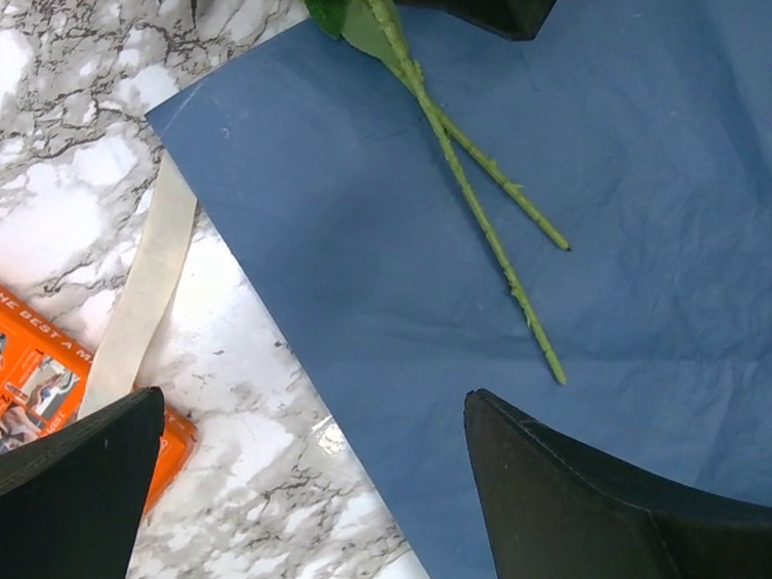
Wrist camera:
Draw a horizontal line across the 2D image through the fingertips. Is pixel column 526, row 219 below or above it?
Above
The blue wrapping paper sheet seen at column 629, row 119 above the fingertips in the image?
Yes
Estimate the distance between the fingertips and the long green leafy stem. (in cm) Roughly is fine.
20
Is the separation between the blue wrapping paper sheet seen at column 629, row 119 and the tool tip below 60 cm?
Yes
